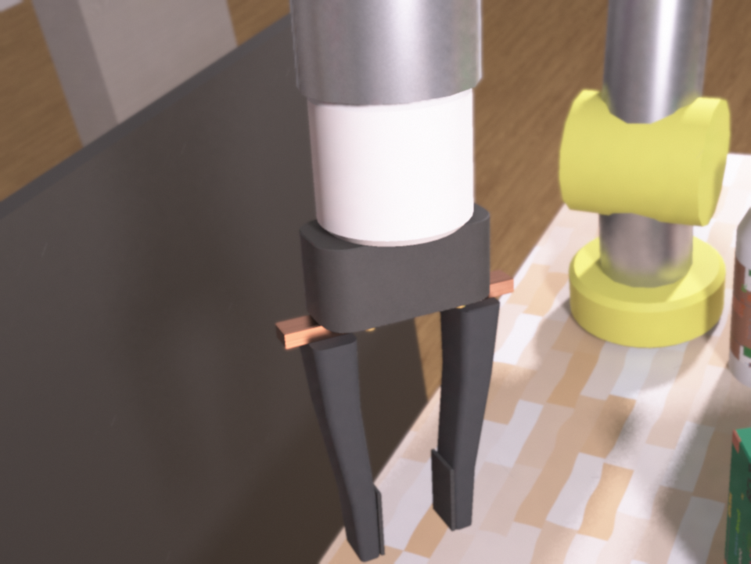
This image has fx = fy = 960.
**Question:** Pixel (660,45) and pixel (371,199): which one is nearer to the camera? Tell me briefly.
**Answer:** Pixel (371,199).

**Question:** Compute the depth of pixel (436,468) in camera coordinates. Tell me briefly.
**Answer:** 14.7 in or so.

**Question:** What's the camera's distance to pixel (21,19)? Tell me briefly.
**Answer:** Estimated at 196.9 in.

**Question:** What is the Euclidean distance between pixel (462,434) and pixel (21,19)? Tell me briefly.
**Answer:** Roughly 205.1 in in a straight line.

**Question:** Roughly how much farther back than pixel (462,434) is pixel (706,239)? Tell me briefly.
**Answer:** by 13.5 in

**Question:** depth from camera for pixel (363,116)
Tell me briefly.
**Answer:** About 11.1 in.

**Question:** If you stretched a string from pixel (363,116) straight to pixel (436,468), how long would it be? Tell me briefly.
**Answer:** They're about 6.1 in apart.

